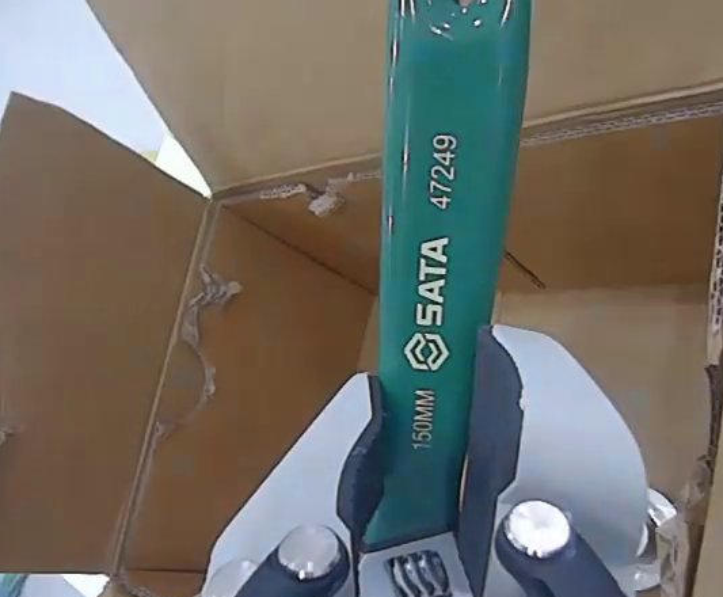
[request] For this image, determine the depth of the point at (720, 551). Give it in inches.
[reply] Approximately 5.7 in.
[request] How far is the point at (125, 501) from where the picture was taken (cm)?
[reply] Approximately 35.9 cm.
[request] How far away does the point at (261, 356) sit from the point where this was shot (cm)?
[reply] Approximately 42.9 cm.
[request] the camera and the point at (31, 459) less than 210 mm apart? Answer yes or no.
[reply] No.
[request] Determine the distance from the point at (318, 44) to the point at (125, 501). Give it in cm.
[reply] Approximately 25.3 cm.
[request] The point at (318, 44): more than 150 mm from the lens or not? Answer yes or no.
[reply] Yes.
